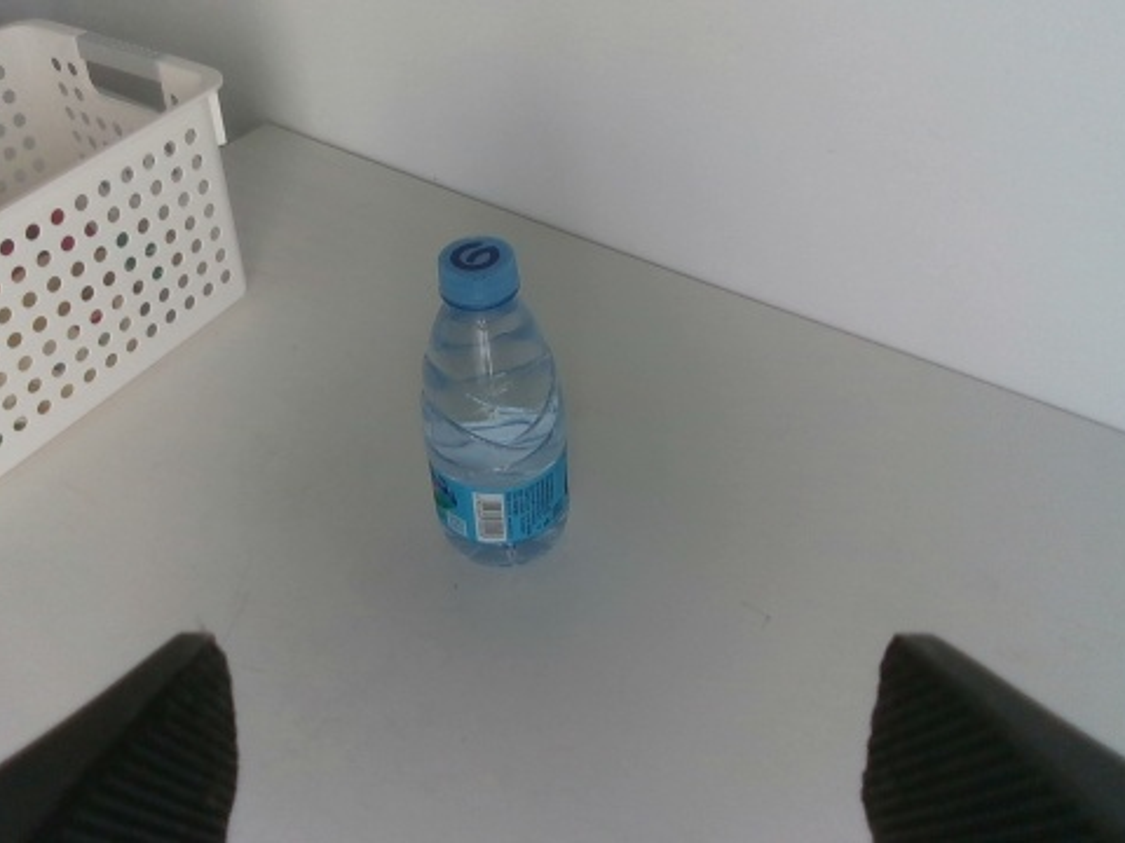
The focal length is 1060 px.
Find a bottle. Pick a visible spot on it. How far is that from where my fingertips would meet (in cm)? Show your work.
Where the fingertips would meet: pixel (558, 702), depth ≈ 11.9 cm
Bottle: pixel (491, 387), depth ≈ 43.9 cm
Forward = object depth - fingertip depth = 43.9 - 11.9 = 32.0 cm
Right of the fingertips ≈ -1.0 cm
Down from the fingertips ≈ -4.5 cm
Distance = √(forward² + right² + down²) = √(32.0² + (-1.0)² + (-4.5)²) = 32.3 cm
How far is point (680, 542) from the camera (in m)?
0.528
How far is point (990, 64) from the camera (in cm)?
48.8
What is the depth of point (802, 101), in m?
0.556
